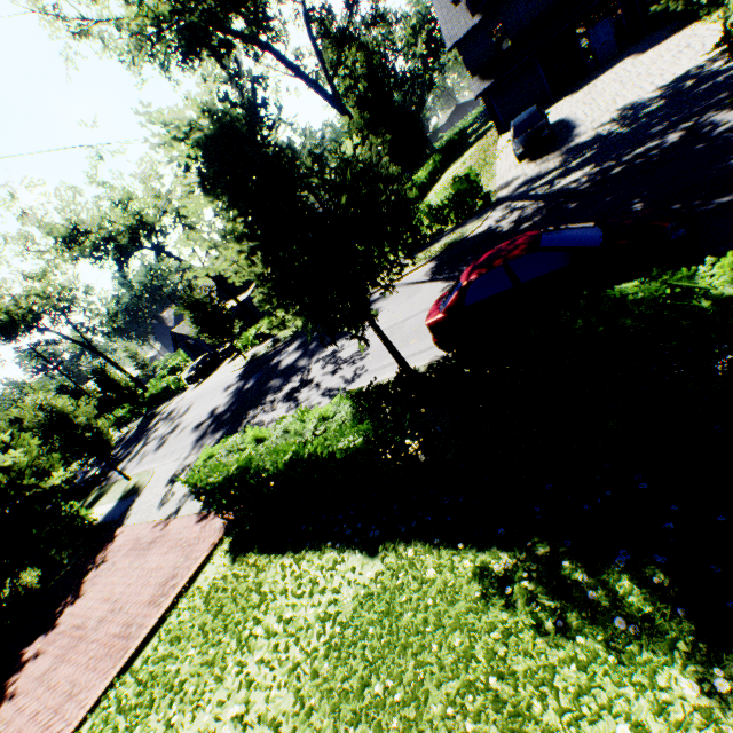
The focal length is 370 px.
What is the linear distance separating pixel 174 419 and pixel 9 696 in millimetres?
19653

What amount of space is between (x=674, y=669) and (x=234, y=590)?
6.45 metres

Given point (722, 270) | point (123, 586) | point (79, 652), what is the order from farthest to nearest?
point (123, 586) > point (79, 652) > point (722, 270)

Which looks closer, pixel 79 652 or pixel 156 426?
pixel 79 652

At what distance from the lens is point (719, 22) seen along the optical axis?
16.0 metres

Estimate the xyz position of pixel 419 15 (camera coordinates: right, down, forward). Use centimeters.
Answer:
(896, -5906, 6166)

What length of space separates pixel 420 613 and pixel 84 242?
2789 centimetres

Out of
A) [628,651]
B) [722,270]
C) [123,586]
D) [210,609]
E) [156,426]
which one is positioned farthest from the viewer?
[156,426]

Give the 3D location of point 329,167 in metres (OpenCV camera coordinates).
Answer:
(-0.74, -3.94, 7.26)

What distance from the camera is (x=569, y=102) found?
21.5 m

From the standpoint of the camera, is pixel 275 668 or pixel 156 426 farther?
pixel 156 426

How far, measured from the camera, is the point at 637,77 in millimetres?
17469

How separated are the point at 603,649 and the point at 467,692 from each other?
4.05 ft

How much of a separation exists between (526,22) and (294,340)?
2594 centimetres

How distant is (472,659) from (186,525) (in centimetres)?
1002

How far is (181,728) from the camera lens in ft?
15.8

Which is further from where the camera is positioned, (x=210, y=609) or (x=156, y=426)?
(x=156, y=426)

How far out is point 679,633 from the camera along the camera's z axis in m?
2.81

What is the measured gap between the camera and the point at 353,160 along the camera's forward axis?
6.47 m

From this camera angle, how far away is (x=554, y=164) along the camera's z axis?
1652 centimetres

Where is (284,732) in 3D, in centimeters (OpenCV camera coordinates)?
(-89, 399, 400)

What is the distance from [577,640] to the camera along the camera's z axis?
10.3 feet

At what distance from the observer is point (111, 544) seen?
13578 millimetres
